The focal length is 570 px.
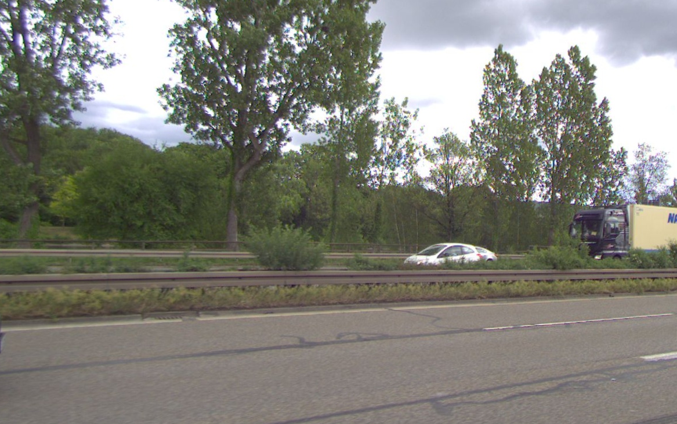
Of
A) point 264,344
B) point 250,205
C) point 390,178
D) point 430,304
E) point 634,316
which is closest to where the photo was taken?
point 264,344

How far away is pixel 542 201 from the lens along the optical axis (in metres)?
53.4

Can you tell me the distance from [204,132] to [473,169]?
2163 centimetres

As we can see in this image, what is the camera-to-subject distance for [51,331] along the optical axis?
369 inches

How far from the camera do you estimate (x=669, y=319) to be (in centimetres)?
1066

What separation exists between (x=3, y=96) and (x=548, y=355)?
97.8 ft

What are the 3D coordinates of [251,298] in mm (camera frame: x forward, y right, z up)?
(12338, -1789, -1742)

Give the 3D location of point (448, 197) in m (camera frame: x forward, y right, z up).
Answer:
(48.68, 9.48, 1.27)

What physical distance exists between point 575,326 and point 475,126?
1719 inches

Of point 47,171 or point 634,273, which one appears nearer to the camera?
point 634,273

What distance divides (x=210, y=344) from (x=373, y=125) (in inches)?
1462

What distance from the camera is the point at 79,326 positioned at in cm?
970

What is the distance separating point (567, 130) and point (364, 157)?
69.2 feet

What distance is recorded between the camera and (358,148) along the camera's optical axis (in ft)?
140

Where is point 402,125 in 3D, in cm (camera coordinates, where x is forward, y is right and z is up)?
(4622, 526, 672)

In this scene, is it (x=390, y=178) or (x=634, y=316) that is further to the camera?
(x=390, y=178)

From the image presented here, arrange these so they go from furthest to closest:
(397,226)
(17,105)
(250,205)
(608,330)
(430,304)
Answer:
(397,226) → (250,205) → (17,105) → (430,304) → (608,330)

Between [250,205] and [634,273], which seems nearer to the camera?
[634,273]

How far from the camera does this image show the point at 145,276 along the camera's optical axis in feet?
38.7

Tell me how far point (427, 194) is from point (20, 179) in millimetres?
31132

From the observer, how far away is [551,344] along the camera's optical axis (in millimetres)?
7839

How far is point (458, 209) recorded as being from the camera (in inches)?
1858

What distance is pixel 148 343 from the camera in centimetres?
810
